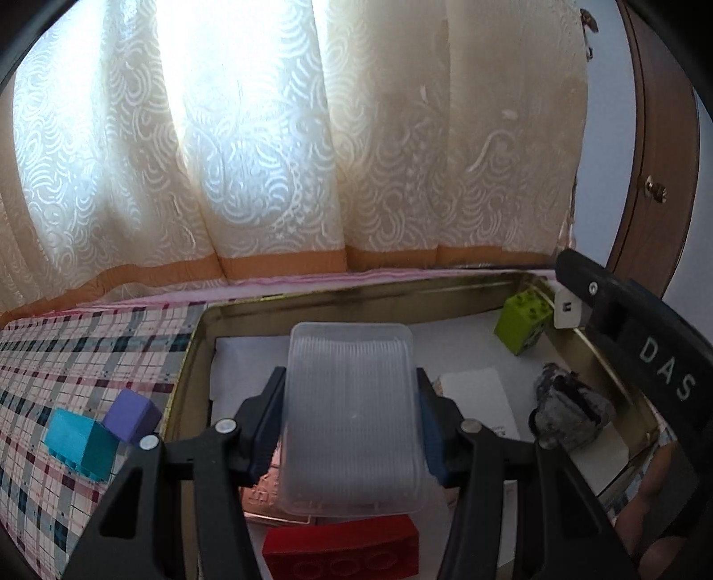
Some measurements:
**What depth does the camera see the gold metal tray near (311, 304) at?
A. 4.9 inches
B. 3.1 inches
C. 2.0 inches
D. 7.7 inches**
D

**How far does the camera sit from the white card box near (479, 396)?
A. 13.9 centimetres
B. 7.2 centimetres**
A

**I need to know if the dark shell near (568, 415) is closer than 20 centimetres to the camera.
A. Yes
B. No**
A

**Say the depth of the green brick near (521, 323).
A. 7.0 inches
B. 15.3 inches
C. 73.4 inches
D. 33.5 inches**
A

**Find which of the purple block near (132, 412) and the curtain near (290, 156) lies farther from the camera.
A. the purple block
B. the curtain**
B

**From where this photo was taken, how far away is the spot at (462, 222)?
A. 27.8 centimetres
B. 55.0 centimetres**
A

